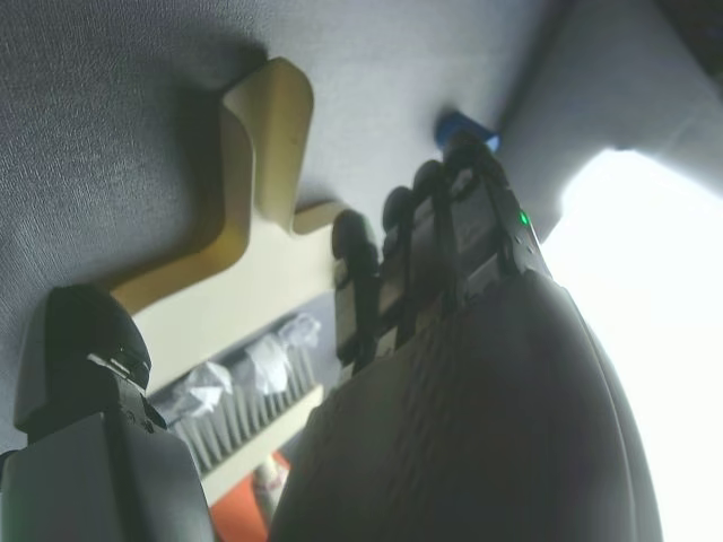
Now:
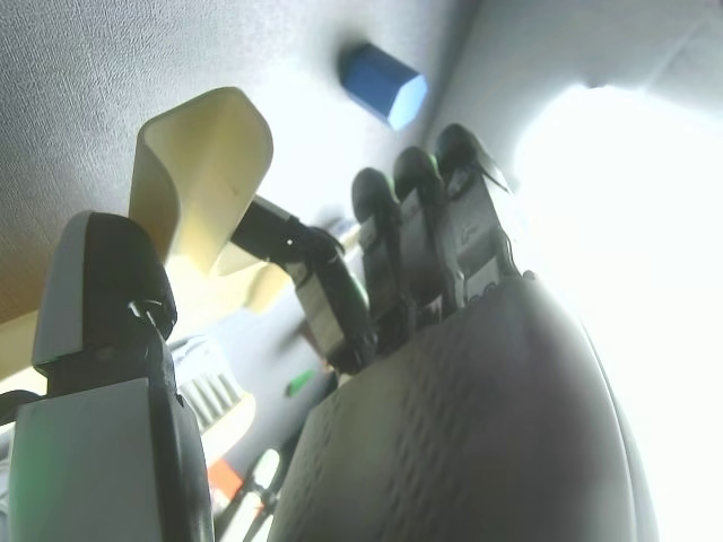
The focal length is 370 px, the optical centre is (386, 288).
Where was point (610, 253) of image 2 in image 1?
[630, 281]
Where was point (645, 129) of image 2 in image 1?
[660, 183]
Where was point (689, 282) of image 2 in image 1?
[696, 308]
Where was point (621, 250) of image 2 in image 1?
[640, 279]
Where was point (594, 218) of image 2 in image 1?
[618, 252]
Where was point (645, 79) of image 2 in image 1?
[660, 148]
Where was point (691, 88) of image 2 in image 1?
[696, 156]
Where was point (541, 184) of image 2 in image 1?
[574, 222]
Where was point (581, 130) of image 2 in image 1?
[609, 181]
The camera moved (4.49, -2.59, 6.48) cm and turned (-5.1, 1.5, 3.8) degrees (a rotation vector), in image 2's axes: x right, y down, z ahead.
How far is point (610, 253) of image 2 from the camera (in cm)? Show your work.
In image 1: (630, 281)
Lens distortion: small
Corrected for the turn = (630, 281) rotated by (5.1, -1.5, -3.8) degrees = (616, 233)
Disparity in y = 233 - 253 = -20 px
Pixels from centre = 233 - 288 = -55 px
Depth = (focal length * move down - pixels from centre * move ahead) / disparity = (370 * (-2.59) - (-55) * 6.48) / (-20) = (-958.3 - (-356.4)) / (-20) = -601.9 / (-20) = 30.1 cm
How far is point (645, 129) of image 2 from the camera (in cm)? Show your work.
In image 1: (660, 183)
Lens distortion: small
Corrected for the turn = (660, 183) rotated by (5.1, -1.5, -3.8) degrees = (645, 131)
Disparity in y = 131 - 129 = 2 px, too small to triangulate
Depth ≈ 23.0 cm
